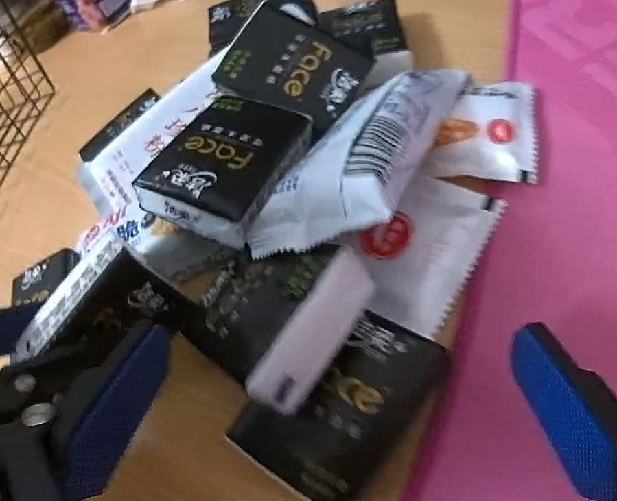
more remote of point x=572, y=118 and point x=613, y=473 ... point x=572, y=118
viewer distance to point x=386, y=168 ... 11.8 cm
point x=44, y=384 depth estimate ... 11.4 cm
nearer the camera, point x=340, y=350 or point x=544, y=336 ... point x=544, y=336
